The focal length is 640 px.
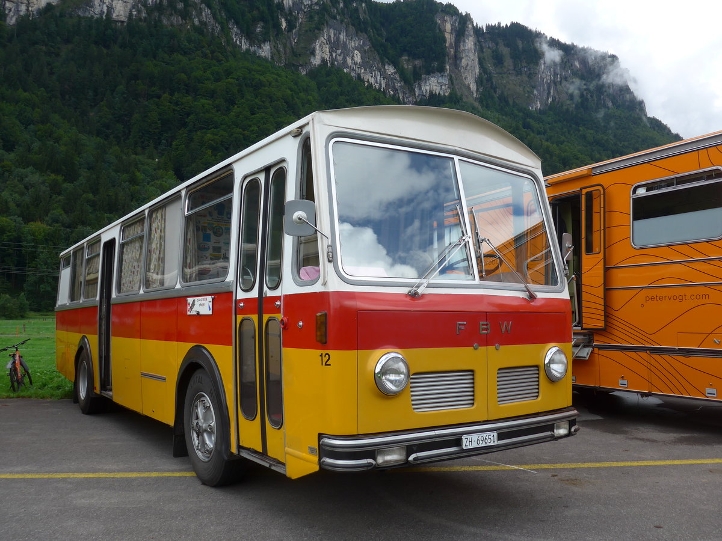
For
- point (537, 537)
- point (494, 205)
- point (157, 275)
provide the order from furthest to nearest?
point (157, 275) → point (494, 205) → point (537, 537)

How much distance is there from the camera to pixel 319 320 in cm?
400

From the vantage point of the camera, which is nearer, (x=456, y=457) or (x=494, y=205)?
(x=456, y=457)

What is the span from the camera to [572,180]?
29.8ft

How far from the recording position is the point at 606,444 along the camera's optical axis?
700 centimetres

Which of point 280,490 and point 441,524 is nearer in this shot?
point 441,524

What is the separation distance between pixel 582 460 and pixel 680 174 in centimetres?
372

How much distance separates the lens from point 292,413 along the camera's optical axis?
13.8 ft

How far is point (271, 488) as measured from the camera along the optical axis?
210 inches

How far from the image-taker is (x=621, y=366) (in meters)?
8.25

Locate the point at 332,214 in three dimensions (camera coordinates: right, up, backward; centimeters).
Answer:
(-18, 36, -413)

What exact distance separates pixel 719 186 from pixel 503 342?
14.3ft

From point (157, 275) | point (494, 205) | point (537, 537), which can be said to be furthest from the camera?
point (157, 275)

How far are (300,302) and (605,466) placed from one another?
3568 mm

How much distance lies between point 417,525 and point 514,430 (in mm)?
925

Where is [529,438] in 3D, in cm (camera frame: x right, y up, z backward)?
(119, -119, -455)

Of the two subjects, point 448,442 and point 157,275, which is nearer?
point 448,442

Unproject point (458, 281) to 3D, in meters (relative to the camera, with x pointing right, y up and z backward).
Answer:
(0.68, -0.08, -4.47)

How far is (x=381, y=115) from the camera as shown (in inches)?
177

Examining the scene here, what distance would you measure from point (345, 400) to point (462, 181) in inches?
74.0

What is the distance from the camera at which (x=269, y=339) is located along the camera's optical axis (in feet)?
15.1

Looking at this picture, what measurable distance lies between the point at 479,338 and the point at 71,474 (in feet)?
13.2

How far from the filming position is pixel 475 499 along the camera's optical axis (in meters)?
5.00
